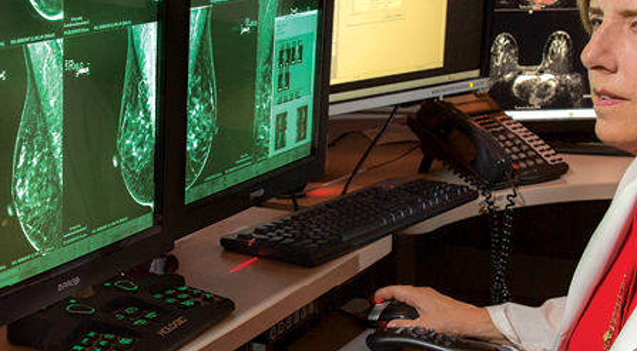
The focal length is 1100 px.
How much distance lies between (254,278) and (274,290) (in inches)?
2.3

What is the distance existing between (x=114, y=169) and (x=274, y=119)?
1.53ft

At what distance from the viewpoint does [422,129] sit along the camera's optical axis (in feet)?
7.65

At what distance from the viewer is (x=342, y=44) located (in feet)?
7.16

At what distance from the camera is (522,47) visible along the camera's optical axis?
2.56 meters

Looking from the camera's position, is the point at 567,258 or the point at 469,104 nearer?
the point at 469,104

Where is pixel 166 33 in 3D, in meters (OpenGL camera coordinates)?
(-0.19, 0.18, -1.39)

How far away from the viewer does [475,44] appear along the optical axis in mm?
2451

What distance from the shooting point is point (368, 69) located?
224 cm

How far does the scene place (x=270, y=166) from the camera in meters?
1.76

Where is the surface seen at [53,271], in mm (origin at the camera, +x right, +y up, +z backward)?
(-299, -108, -1222)

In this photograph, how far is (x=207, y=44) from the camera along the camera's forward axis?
60.2 inches

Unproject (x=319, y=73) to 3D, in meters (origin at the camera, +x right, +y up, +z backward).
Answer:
(0.00, 0.17, -1.86)

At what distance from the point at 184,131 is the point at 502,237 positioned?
150 centimetres

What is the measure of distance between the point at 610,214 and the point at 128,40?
0.74 m

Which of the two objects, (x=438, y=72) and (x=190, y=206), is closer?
(x=190, y=206)

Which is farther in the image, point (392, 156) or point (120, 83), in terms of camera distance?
point (392, 156)

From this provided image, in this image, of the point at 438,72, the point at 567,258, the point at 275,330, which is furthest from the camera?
the point at 567,258

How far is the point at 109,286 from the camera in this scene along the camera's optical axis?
4.61ft

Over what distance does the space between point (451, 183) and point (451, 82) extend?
1.12 ft

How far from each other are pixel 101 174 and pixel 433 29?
47.6 inches

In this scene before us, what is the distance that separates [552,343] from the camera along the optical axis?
65.8 inches

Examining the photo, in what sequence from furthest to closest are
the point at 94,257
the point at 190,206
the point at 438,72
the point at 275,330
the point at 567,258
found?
the point at 567,258, the point at 438,72, the point at 275,330, the point at 190,206, the point at 94,257
